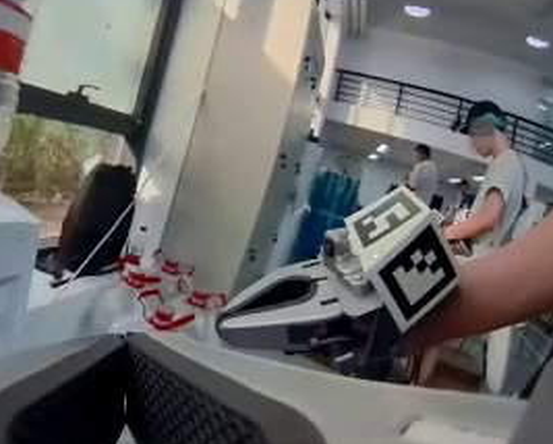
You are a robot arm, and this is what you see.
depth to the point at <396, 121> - 7.53 m
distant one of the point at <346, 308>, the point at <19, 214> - the point at <19, 214>
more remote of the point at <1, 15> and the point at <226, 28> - the point at <226, 28>
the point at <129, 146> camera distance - 1.48 m
